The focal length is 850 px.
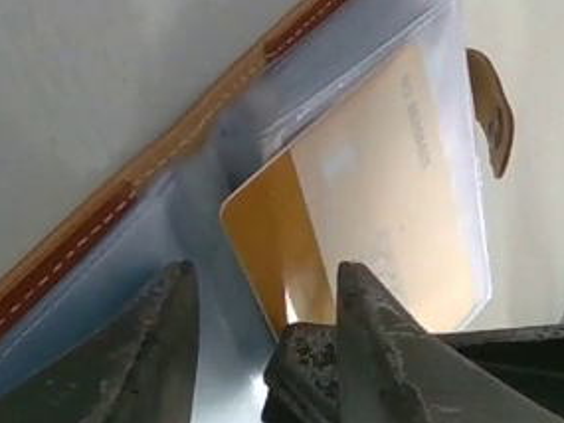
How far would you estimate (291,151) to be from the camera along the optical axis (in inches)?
6.13

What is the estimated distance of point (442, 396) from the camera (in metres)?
0.09

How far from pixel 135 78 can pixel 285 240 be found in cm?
4.4

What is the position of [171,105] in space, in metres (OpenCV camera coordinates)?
(-0.019, -0.018, 0.146)

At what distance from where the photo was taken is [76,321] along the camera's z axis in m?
0.13

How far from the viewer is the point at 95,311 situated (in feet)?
0.45

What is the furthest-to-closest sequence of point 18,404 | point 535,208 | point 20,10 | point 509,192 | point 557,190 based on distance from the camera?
1. point 557,190
2. point 535,208
3. point 509,192
4. point 20,10
5. point 18,404

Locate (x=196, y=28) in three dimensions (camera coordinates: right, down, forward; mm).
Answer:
(-15, -32, 147)

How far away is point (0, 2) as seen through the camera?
0.11 metres

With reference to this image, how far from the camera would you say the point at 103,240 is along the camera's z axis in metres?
0.14

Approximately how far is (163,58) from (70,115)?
0.071 ft

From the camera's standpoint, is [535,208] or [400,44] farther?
[535,208]

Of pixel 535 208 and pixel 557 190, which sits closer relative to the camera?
pixel 535 208

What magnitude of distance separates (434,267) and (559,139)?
0.591 ft

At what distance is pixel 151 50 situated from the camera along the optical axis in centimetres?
13.9

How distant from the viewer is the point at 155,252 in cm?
14.8

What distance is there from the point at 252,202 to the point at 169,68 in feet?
0.09

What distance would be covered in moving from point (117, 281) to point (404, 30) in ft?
0.26

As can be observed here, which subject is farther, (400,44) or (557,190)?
(557,190)

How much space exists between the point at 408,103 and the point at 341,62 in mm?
22

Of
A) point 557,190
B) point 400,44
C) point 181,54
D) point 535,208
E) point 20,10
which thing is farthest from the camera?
point 557,190

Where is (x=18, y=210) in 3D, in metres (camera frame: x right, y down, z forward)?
(-0.038, 0.000, 0.123)

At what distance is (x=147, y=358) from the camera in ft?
0.32
